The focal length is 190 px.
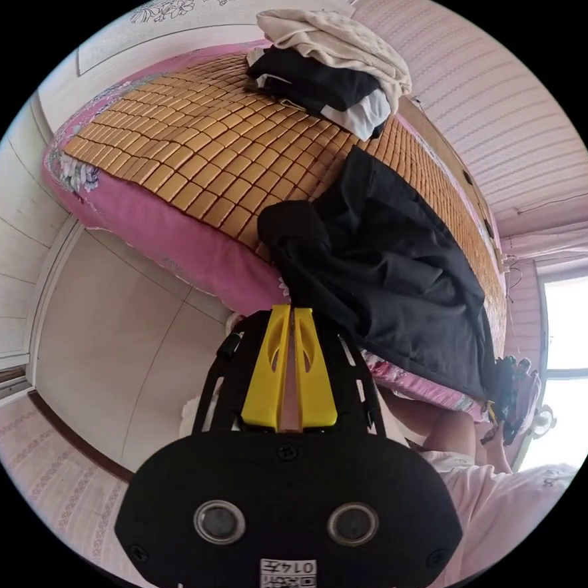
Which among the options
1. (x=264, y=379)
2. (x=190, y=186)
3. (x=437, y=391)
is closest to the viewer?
(x=264, y=379)

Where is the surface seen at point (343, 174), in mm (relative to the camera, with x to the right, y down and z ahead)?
(72, -175, 238)

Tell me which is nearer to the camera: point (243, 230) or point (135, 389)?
point (243, 230)

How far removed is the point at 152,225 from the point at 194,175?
0.074 m

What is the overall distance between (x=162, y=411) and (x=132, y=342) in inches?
10.31

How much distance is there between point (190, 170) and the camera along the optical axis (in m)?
0.171

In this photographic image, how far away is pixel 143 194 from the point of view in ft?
0.490

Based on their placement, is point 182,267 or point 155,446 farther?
point 155,446

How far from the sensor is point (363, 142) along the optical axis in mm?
306

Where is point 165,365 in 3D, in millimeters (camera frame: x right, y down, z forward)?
(-433, 235, 511)

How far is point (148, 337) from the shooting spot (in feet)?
1.639

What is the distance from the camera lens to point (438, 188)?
0.448m

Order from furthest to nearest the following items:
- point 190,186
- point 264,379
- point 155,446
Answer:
point 155,446, point 190,186, point 264,379

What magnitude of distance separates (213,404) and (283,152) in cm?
29.0

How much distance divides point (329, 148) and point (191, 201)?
235 mm

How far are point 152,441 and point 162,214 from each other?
787 millimetres

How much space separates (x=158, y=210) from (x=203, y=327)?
489mm

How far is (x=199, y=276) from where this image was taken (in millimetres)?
208

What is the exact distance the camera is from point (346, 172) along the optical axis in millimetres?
239

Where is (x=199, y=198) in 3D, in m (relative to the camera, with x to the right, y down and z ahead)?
(-0.102, -0.105, 0.175)

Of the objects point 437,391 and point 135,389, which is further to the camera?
point 135,389

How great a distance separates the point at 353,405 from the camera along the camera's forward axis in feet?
0.202

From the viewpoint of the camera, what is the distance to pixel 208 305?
0.594 metres
